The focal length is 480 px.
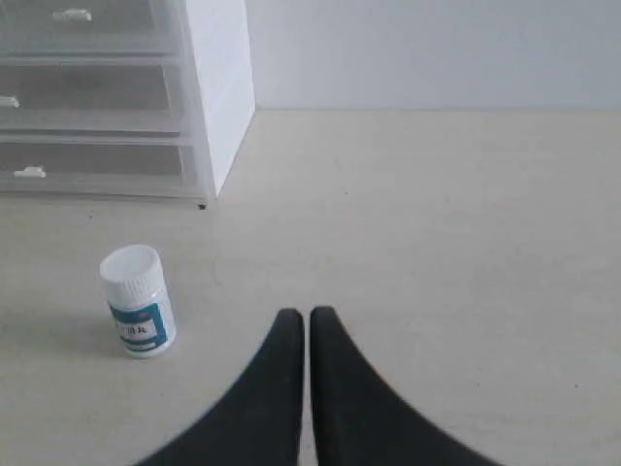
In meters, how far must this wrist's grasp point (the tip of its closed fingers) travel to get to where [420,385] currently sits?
0.221

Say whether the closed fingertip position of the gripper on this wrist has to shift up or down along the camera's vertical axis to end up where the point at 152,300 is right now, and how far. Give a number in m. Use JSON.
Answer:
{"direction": "down", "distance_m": 0.025}

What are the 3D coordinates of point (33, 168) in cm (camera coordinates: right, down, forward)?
(-27.6, -4.4, 48.4)

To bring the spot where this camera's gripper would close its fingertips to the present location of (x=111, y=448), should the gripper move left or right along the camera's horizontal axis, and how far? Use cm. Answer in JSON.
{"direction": "left", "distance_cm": 11.5}

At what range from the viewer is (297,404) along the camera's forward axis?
0.075 meters

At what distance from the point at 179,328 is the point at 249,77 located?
390 mm

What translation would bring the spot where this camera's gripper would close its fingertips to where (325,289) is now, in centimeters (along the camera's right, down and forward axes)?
(1.4, 3.1, 26.6)

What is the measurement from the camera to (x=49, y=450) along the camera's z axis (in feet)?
0.919

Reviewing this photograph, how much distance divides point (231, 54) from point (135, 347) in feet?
1.114

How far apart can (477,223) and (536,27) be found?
298 mm

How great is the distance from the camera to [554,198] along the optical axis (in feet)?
1.608

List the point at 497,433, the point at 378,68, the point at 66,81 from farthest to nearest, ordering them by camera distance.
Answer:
the point at 378,68
the point at 66,81
the point at 497,433

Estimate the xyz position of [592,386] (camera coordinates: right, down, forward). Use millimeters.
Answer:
(182, 112, 310)

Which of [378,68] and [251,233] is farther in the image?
[378,68]

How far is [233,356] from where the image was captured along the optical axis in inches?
13.15

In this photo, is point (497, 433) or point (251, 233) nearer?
point (497, 433)

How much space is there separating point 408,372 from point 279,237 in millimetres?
177

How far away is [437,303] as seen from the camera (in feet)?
1.221

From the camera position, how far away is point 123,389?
314 mm

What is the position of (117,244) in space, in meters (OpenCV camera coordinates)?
(-0.176, 0.029, 0.442)

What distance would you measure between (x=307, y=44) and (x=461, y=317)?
41.7 centimetres

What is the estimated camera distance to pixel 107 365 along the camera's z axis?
1.081 ft

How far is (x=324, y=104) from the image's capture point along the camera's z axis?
0.674 meters

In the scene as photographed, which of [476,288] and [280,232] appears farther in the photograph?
[280,232]

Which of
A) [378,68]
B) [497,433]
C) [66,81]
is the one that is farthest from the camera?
[378,68]

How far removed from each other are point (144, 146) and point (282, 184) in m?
0.147

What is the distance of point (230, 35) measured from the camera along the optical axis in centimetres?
53.1
